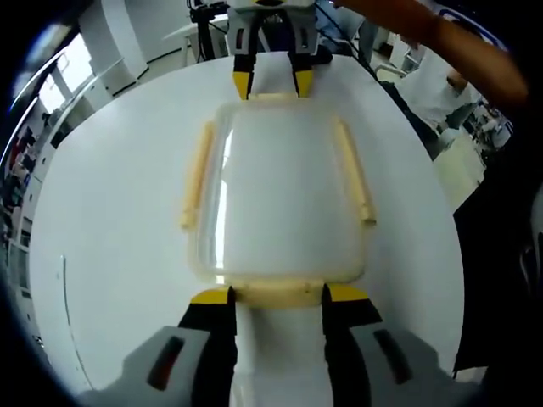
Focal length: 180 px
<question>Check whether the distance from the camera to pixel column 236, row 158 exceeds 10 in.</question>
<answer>no</answer>
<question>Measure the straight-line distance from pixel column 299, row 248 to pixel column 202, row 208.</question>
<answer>3.5 in</answer>
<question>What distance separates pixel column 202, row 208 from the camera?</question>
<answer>5.8 in</answer>
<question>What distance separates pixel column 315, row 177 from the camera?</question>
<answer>6.2 in</answer>
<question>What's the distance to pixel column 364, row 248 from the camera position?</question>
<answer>5.2 in</answer>
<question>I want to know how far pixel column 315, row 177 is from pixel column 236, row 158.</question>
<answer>3.1 in</answer>
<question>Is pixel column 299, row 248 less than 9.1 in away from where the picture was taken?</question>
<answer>yes</answer>
